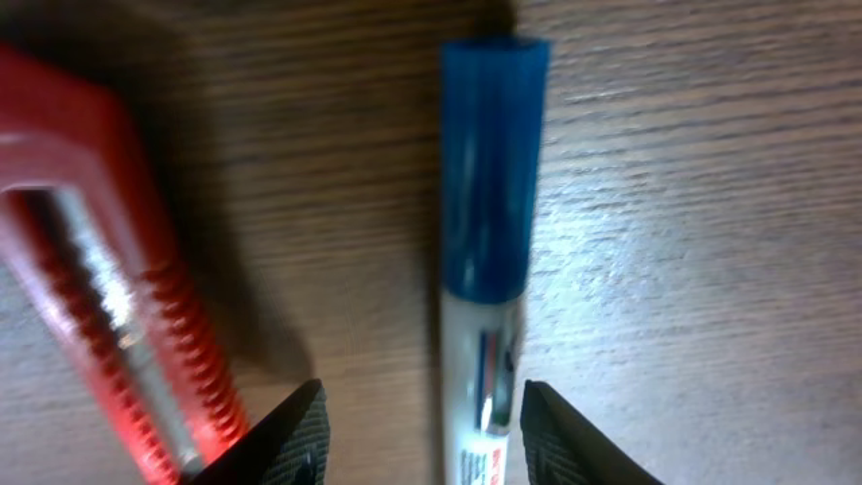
In image terms, is the red cutter @ (x=94, y=262) left of the end effector? True or false?
Answer:
True
How far is the red cutter @ (x=94, y=262) from me, looking through this camera? Roughly is fine.
Answer:
Estimated at 3 in.
Please report the up or down distance, in the wrist camera image, between the gripper's pointing line and the blue marker @ (x=494, y=66). Roughly is fine.
Answer:
3 in up.
